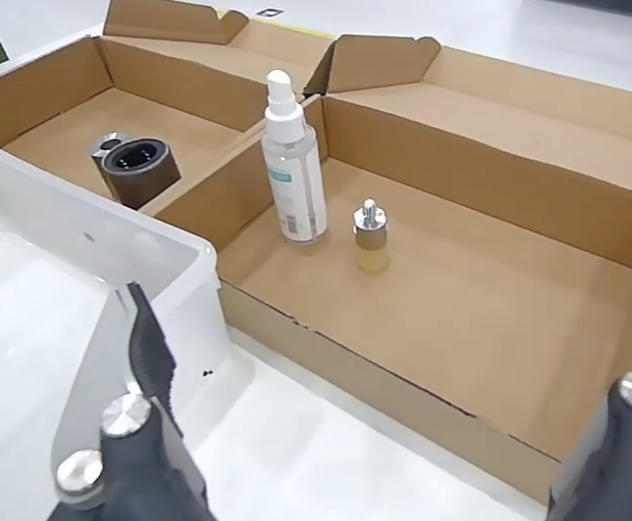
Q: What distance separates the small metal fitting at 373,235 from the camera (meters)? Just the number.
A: 0.347
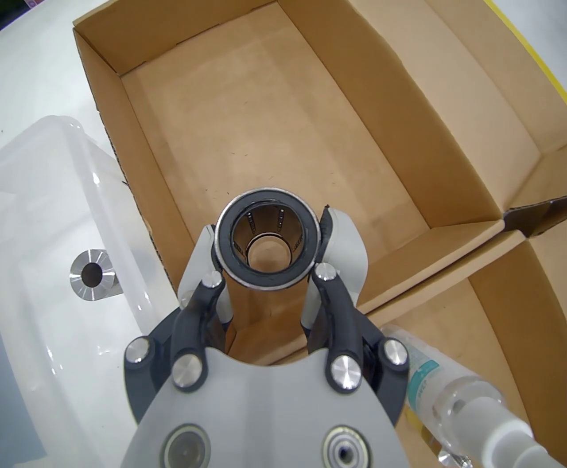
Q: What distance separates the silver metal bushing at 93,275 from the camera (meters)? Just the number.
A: 0.154
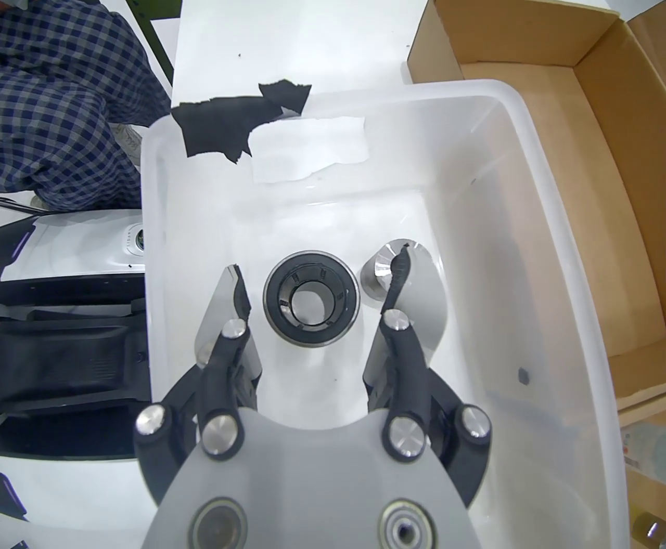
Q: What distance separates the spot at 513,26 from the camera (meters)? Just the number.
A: 0.206
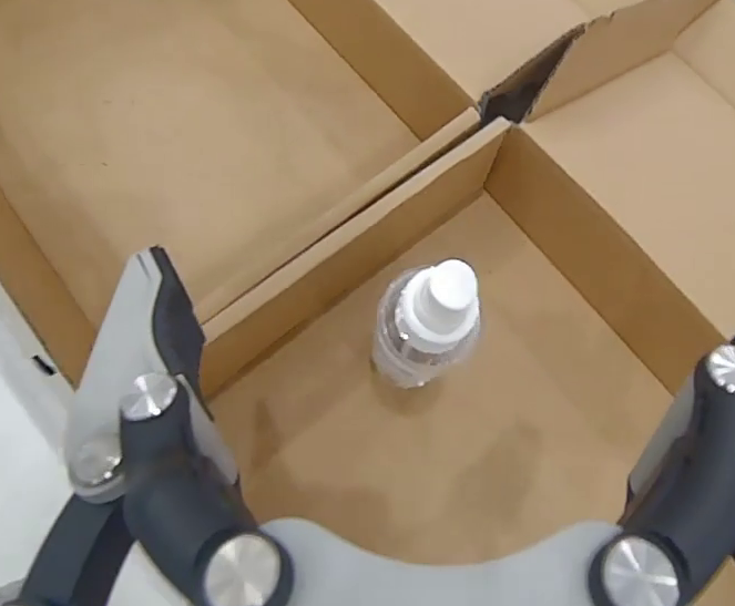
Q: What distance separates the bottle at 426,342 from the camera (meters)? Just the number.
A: 0.181
